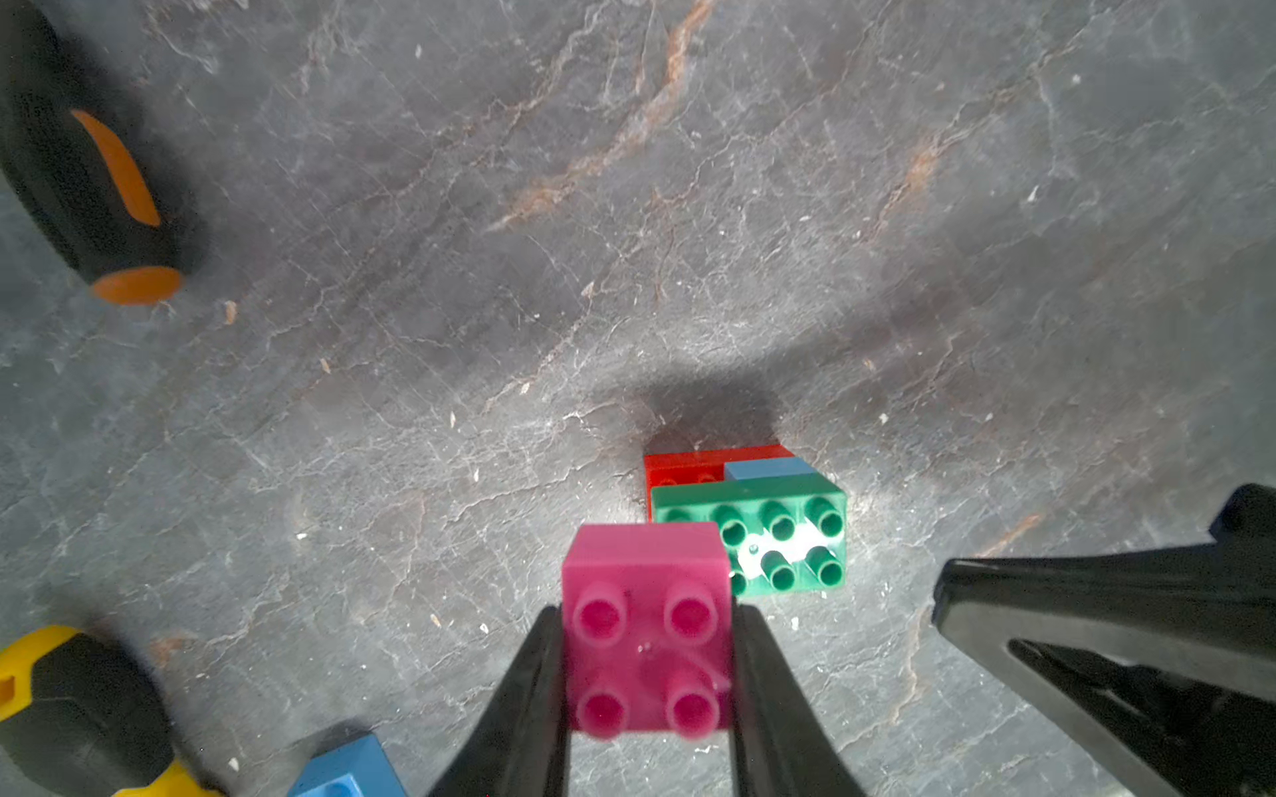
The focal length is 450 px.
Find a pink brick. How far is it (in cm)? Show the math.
Location: (644, 574)
Edge pixels: (565, 633), (730, 629)
Apparent span = √((730 - 565)² + (633 - 629)²) = 165 px
Physical span ≈ 2.8 cm
Depth = focal length × physical span / apparent span = 450 × 2.8 / 165 = 7.6 cm
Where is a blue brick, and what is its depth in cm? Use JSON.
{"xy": [369, 770], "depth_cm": 12.6}
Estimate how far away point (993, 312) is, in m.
0.113
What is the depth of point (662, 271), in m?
0.113
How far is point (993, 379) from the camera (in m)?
0.115
